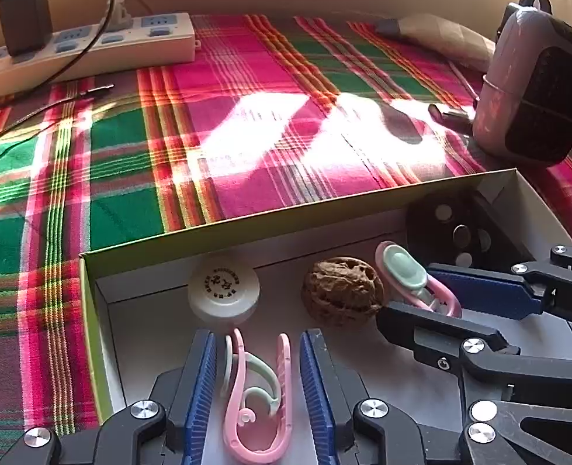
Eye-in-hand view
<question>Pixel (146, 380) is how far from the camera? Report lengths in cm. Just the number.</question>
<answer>11.8</answer>
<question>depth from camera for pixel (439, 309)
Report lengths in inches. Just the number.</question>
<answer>5.6</answer>
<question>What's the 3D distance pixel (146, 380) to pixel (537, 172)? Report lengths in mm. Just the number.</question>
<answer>342</answer>
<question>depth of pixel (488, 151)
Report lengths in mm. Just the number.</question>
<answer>261</answer>
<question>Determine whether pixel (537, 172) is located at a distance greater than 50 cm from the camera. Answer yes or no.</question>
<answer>no</answer>
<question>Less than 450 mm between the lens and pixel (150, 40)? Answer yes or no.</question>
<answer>yes</answer>
